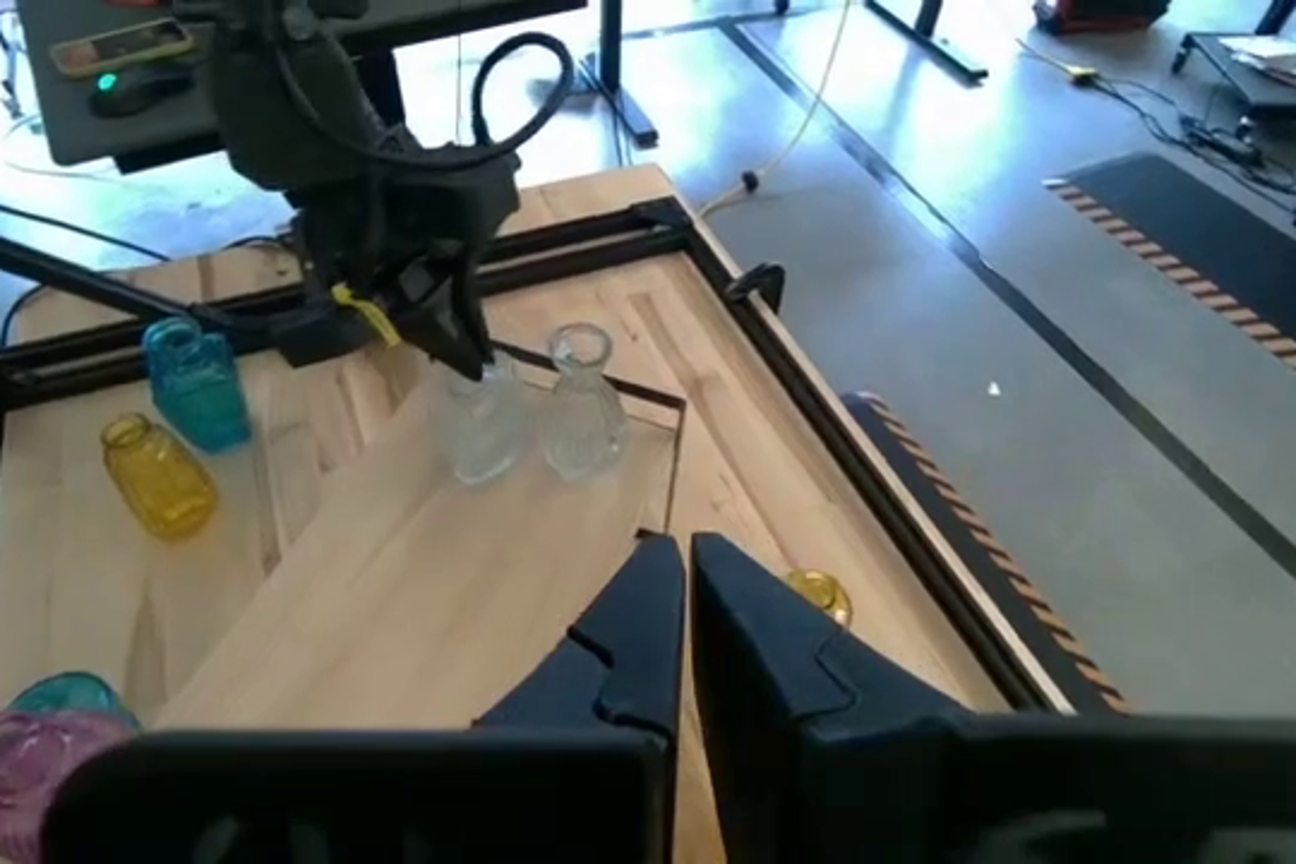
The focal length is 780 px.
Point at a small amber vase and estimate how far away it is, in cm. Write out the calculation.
Position in the image: (159, 478)
Endpoints: (116, 421), (197, 529)
Size in the image = √((197 − 116)² + (529 − 421)²) = 135 px
Actual size ≈ 11.3 cm
Depth = focal length × actual size / size in the image = 780 × 11.3 / 135 = 65.3 cm
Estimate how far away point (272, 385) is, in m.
0.780
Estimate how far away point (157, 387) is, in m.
0.653
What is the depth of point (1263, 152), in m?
2.646
